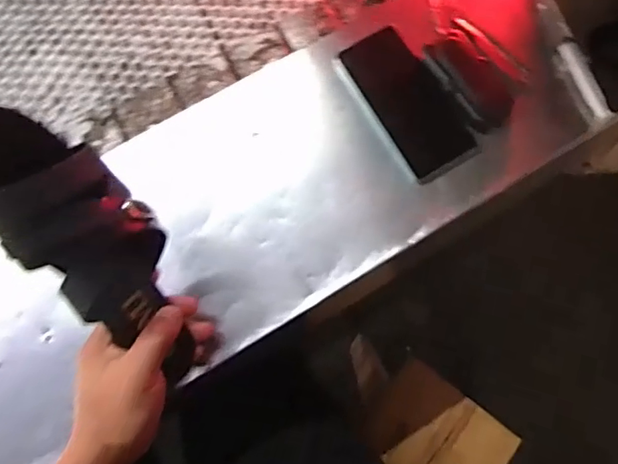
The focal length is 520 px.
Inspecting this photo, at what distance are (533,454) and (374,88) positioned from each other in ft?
3.77

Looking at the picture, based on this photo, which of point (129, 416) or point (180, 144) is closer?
point (129, 416)

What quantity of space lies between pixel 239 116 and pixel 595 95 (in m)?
0.36

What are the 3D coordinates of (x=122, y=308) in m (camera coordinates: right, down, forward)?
(-0.139, 0.056, 0.418)

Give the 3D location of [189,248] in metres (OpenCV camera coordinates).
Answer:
(-0.112, 0.014, 0.519)

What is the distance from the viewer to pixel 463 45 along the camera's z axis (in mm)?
503

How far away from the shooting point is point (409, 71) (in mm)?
514

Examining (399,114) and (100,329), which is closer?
(100,329)

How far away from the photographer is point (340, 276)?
1.608ft

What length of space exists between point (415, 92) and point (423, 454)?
1.509 feet

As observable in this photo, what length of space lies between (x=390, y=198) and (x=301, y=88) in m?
0.15

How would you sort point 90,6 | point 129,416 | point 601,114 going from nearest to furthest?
point 129,416, point 601,114, point 90,6

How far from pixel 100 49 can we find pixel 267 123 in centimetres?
21.2

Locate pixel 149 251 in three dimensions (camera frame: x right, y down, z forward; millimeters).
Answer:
(-122, 13, 427)

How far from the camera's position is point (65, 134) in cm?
57.6

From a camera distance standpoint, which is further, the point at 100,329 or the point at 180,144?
the point at 180,144

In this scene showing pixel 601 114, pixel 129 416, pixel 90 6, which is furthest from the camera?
pixel 90 6

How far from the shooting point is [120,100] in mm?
574

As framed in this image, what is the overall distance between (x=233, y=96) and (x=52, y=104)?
199 mm

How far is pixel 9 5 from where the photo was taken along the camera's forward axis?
613 millimetres

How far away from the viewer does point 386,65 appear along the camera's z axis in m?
0.52

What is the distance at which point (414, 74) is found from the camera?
0.51 metres

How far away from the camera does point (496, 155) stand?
1.694 ft
